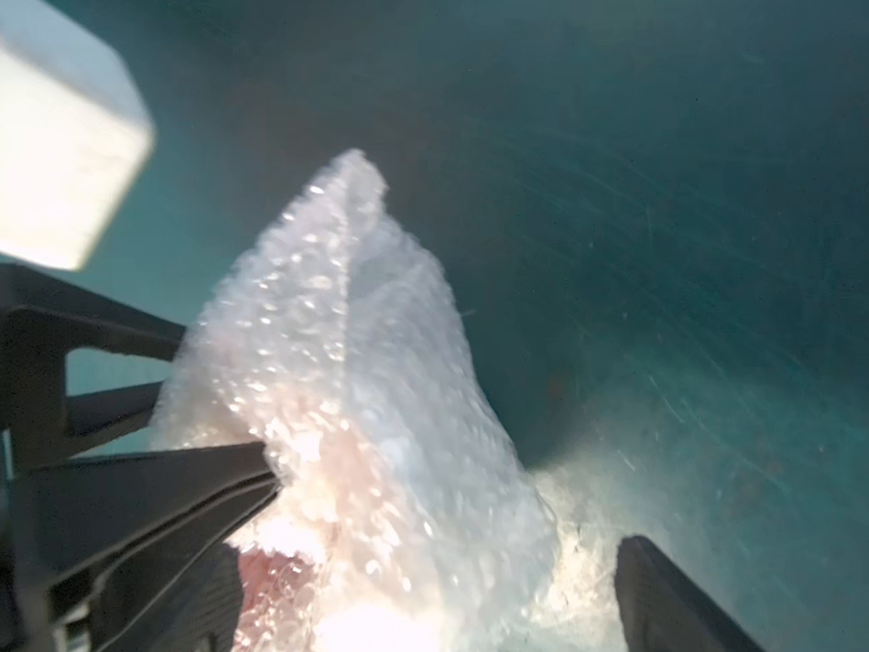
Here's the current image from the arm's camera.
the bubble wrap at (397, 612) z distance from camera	12.1 cm
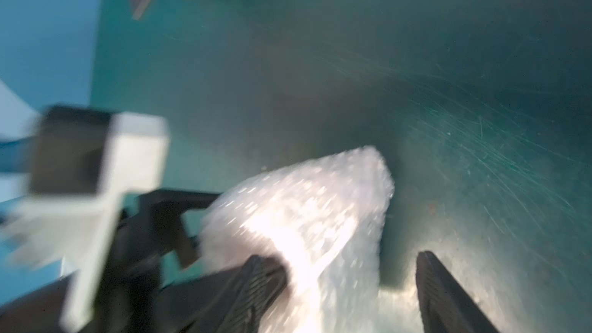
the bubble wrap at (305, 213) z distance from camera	14.4 cm
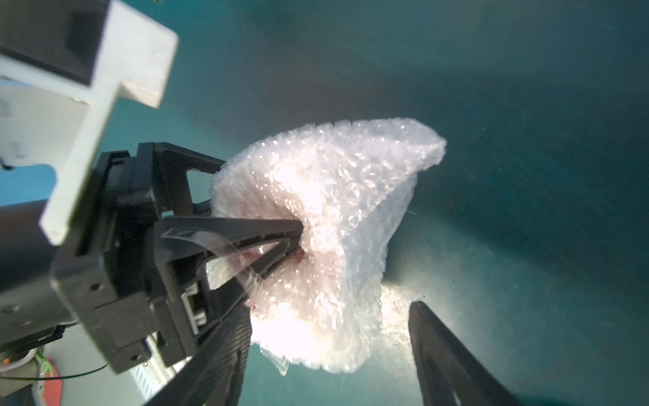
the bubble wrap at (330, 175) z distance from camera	10.9 cm
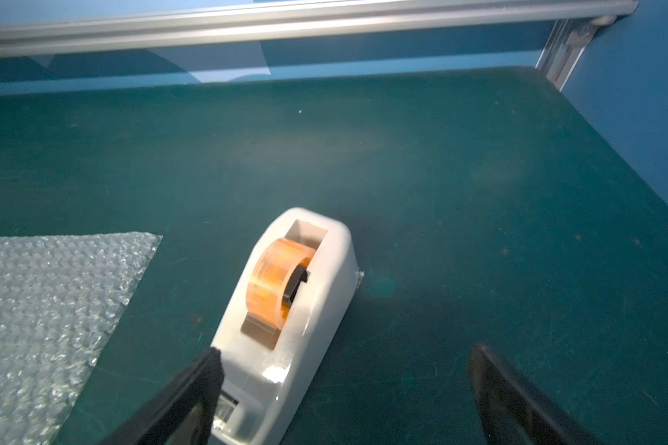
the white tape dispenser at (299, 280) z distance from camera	14.0 cm
